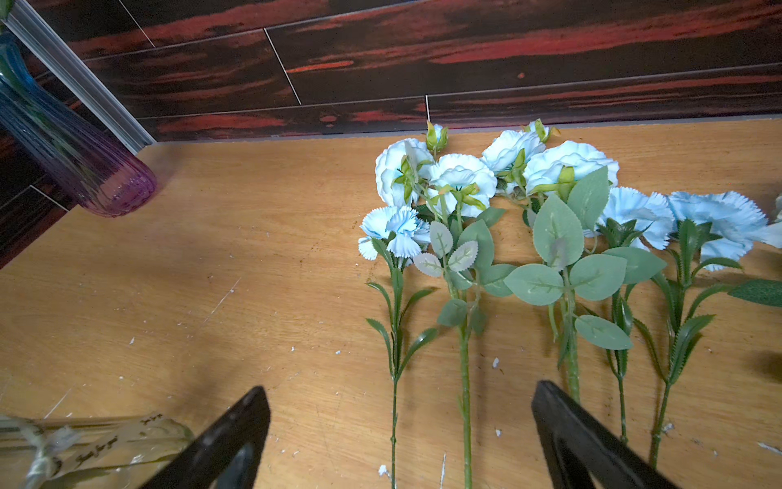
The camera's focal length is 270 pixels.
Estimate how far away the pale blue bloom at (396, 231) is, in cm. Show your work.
Actual size ~ 6.1 cm
Edge pixels: (366, 233), (428, 230)
Apparent size = sqrt((428 - 366)**2 + (233 - 230)**2) = 62 px
Depth = focal length * actual size / apparent size = 270 * 6.1 / 62 = 26.6 cm
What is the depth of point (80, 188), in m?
0.421
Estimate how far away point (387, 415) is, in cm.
21.5
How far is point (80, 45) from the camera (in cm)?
50.1
